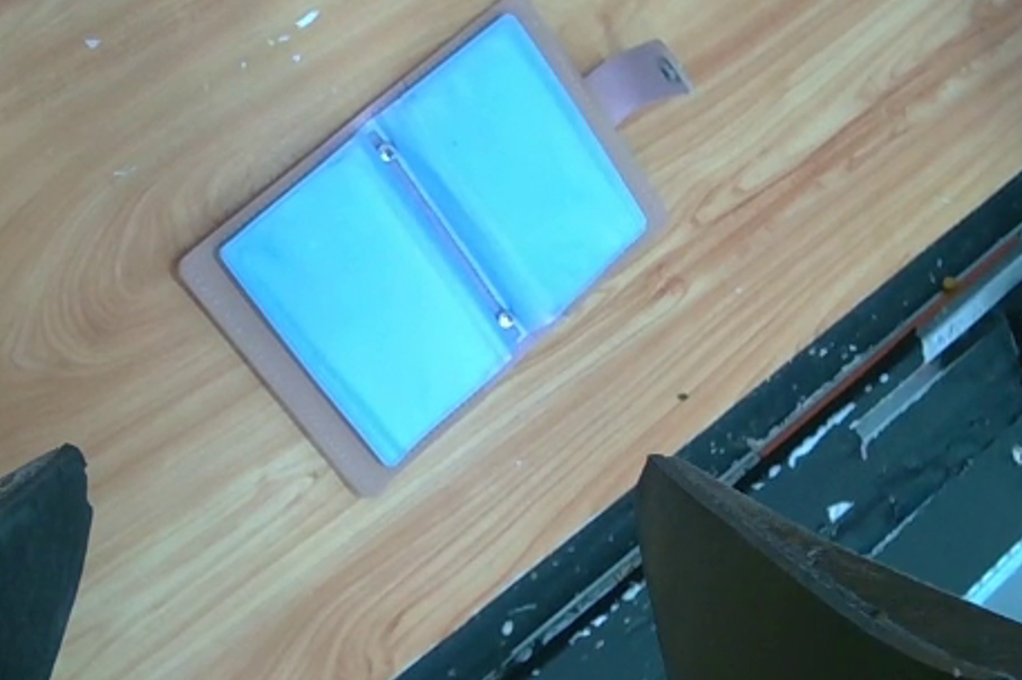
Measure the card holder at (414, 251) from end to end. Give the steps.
Actual size: about 17.6 cm
Edges: (268, 383), (668, 56)
Apparent size = sqrt((668 - 268)^2 + (383 - 56)^2) = 517 px
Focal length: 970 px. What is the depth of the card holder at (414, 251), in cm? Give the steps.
Distance = focal length * actual size / apparent size = 970 * 17.6 / 517 = 33.0 cm
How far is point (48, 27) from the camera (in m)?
0.29
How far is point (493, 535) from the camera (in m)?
0.36
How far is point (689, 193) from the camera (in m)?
0.38
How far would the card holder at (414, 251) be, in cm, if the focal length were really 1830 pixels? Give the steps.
Distance = focal length * actual size / apparent size = 1830 * 17.6 / 517 = 62.3 cm
